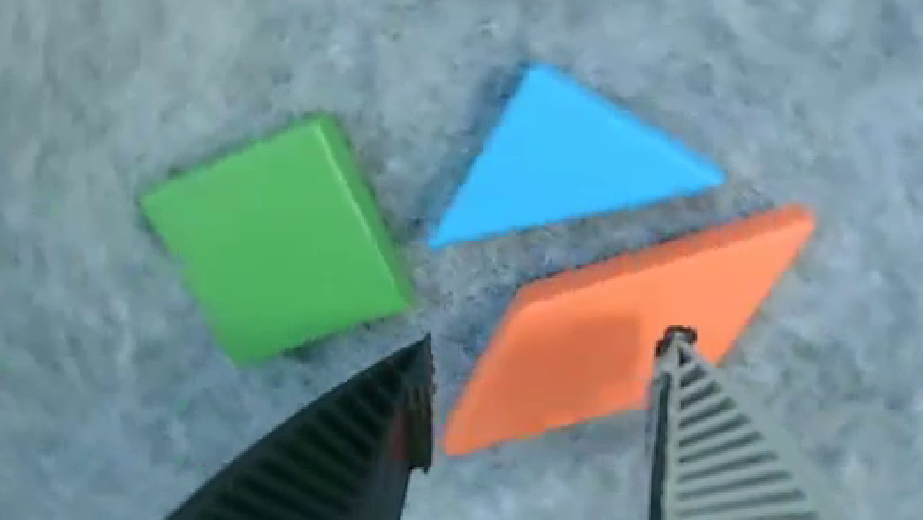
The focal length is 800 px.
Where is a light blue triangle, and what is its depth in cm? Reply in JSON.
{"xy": [570, 158], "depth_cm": 12.5}
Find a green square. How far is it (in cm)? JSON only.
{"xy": [280, 236], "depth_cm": 13.5}
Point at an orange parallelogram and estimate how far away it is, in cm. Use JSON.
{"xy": [619, 329], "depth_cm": 13.6}
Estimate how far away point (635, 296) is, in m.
0.13
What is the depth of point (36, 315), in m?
0.16
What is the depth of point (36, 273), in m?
0.15
